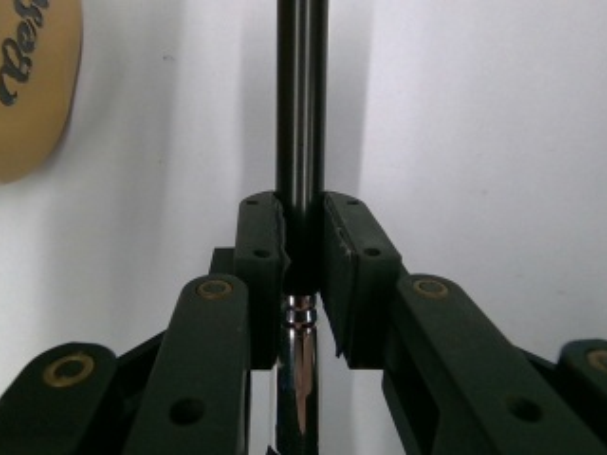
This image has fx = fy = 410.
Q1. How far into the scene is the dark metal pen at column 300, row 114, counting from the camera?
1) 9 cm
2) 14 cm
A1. 1)

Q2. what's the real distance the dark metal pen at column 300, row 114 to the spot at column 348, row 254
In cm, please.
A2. 3 cm

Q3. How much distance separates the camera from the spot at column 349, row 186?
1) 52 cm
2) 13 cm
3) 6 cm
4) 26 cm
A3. 2)

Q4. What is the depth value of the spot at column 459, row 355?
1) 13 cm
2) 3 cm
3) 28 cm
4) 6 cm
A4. 4)

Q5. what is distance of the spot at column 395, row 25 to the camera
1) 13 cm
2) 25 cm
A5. 1)

